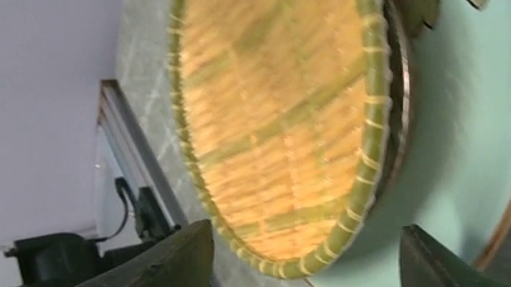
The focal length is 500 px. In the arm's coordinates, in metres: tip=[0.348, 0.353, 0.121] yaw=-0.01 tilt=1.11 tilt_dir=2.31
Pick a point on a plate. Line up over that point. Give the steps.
Plate: at (459, 187)
Spot straight below the gripper: (417, 210)
Offset right in the picture ≈ 0.021 m
Offset up in the picture ≈ 0.012 m
Picture right, in the arm's axes = (cos(yaw), sin(yaw)) = (cos(-0.01), sin(-0.01)) = (1.000, -0.010)
Picture up, in the arm's axes = (-sin(yaw), cos(yaw)) = (0.010, 1.000)
Move = offset right · picture right + offset up · picture up = 0.021 · (1.000, -0.010) + 0.012 · (0.010, 1.000) = (0.021, 0.012) m
New position = tip + move = (0.348, 0.353) + (0.021, 0.012) = (0.369, 0.365) m
Distance to move = √(0.021² + 0.012²) = 0.024 m
Lined up already (within 0.02 m)? 0.024 ≥ 0.02, so no
